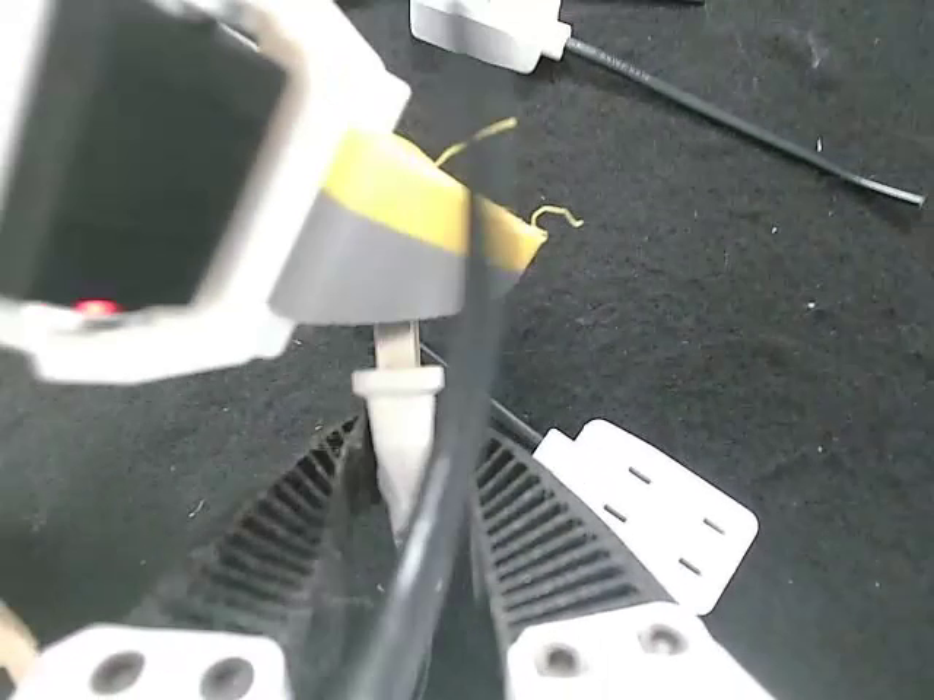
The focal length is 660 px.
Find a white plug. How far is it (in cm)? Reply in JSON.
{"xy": [504, 32], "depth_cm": 23.8}
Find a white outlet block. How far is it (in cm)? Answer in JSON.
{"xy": [692, 535], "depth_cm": 16.5}
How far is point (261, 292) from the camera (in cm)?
9.2
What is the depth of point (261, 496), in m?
0.100
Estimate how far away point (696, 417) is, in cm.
19.6
